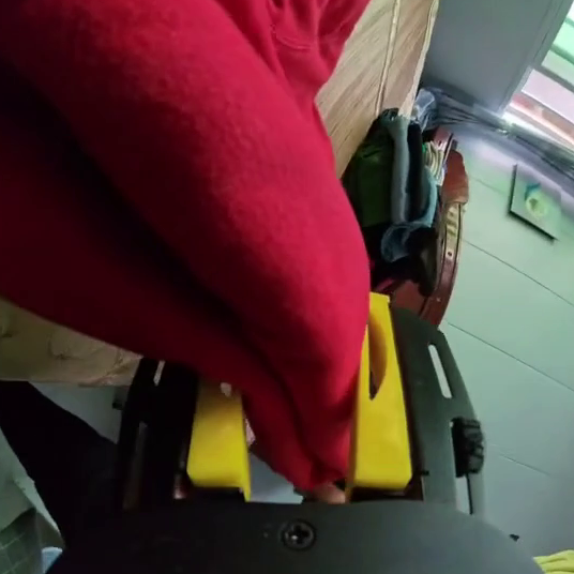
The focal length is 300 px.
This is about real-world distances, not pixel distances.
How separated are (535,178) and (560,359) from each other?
4.850 feet

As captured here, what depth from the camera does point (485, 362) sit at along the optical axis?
1.612 metres

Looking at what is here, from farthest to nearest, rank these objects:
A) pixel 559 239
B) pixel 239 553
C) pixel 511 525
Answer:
pixel 559 239 → pixel 511 525 → pixel 239 553

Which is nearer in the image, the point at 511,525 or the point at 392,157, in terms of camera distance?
the point at 392,157

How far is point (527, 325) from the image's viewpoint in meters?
1.642

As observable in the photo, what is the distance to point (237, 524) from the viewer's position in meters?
0.045

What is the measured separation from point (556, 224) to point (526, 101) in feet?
3.417

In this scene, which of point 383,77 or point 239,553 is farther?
point 383,77

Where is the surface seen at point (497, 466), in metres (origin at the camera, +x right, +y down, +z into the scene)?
(1.311, 1.107, 1.404)

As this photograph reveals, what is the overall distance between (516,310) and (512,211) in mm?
771

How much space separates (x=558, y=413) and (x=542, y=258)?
44.20 inches

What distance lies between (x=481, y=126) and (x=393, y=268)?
1.863 m

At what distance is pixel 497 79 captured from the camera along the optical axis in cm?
160.2

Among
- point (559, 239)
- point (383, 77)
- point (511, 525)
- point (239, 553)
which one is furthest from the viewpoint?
point (559, 239)

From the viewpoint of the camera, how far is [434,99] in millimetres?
1887

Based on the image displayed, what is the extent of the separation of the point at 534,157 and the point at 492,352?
1696 millimetres

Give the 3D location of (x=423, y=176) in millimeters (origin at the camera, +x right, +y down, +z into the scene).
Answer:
(431, -355, 871)

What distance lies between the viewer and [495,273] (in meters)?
1.778

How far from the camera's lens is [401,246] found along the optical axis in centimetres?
103.2

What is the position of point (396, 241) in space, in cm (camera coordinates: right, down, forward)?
(38.4, -16.2, 101.6)

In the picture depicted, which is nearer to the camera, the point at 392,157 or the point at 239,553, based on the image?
the point at 239,553

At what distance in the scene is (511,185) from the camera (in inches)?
77.12

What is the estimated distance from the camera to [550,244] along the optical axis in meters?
1.779
